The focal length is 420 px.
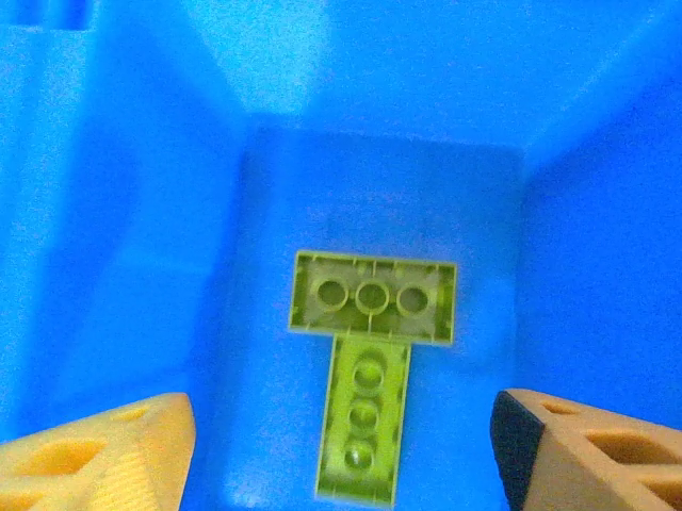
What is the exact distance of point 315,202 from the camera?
0.615 ft

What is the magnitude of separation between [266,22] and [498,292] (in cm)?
13.6

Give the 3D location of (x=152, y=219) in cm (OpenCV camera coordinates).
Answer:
(-5.8, -1.2, 13.2)

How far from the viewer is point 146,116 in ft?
0.40

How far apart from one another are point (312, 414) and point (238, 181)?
0.352ft

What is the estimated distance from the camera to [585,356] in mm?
129

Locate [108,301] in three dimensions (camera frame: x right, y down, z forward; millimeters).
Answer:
(-63, 13, 116)

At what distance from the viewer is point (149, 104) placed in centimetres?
12.2

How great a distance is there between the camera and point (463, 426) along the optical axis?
6.86 inches

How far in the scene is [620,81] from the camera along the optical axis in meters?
0.12

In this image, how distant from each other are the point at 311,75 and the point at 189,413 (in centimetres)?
12.2

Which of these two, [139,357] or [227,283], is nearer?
[139,357]

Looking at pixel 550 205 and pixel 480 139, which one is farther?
pixel 480 139

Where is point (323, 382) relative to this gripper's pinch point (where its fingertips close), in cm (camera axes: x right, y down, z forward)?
(-0.7, 1.9, 8.8)

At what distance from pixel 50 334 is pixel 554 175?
0.559 ft

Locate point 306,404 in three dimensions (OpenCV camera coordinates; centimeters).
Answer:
(-1.3, 6.3, 18.0)

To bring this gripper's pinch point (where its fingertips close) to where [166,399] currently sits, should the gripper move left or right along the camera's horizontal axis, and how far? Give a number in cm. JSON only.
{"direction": "left", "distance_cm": 3.6}

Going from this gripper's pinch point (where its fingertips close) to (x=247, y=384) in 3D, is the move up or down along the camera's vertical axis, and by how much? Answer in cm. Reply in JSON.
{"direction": "down", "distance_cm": 2.1}

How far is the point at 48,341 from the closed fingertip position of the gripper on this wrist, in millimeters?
70

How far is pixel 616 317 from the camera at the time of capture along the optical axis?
0.383 ft

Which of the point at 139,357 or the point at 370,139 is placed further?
the point at 370,139

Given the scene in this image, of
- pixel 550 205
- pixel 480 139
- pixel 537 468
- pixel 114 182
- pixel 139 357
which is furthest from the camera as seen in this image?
pixel 480 139

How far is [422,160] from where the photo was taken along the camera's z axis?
0.19 m

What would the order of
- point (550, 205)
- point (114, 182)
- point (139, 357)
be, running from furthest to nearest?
point (550, 205) → point (139, 357) → point (114, 182)

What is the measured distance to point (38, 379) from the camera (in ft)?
0.31

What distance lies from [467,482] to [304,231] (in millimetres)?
126

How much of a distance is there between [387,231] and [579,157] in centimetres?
7.8
